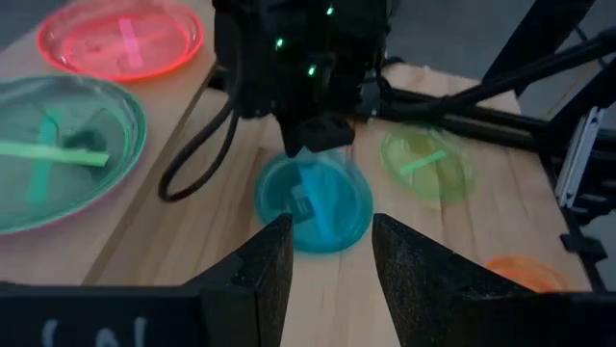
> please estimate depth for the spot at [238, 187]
roughly 42.0 centimetres
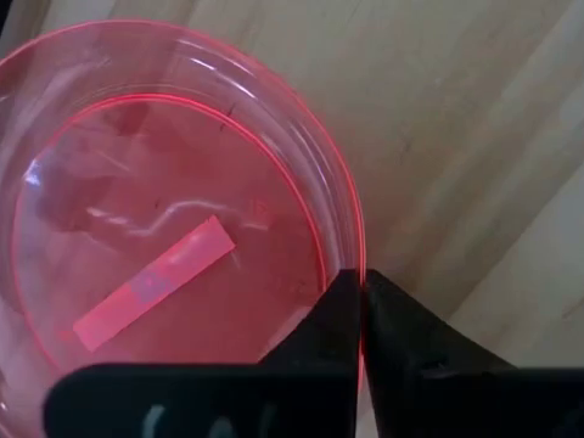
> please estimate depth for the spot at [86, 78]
roughly 13.0 centimetres
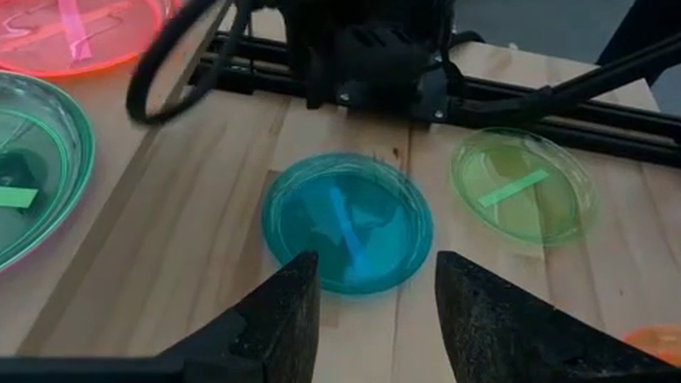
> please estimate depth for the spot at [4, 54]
roughly 29.8 centimetres
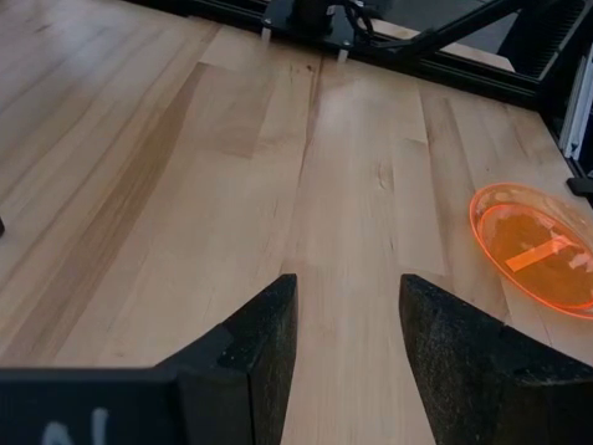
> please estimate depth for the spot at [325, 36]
roughly 53.9 centimetres
